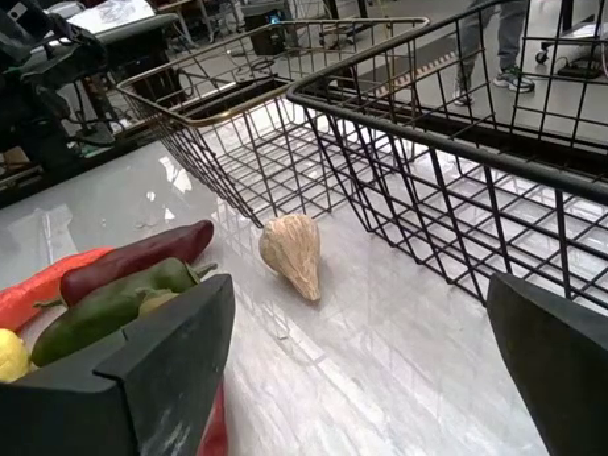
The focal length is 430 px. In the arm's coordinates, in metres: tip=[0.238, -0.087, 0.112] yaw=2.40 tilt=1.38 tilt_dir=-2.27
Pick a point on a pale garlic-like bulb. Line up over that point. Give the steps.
Pale garlic-like bulb: pixel (292, 255)
Going straight down, the gripper lands: below the picture
Error right in the picture ≈ -0.056 m
Error up in the picture ≈ 0.165 m
Picture right, in the arm's axes = (cos(yaw), sin(yaw)) = (cos(2.40), sin(2.40)) = (-0.737, 0.675)
Picture up, in the arm's axes = (-sin(yaw), cos(yaw)) = (-0.675, -0.737)
Move = error right × picture right + error up × picture up = -0.056 × (-0.737, 0.675) + 0.165 × (-0.675, -0.737) = (-0.070, -0.159) m
New position = tip + move = (0.238, -0.087) + (-0.070, -0.159) = (0.168, -0.246) m
Distance to move = √((-0.070)² + (-0.159)²) = 0.174 m
Lined up to begin with (within 0.02 m)? 0.174 ≥ 0.02, so no
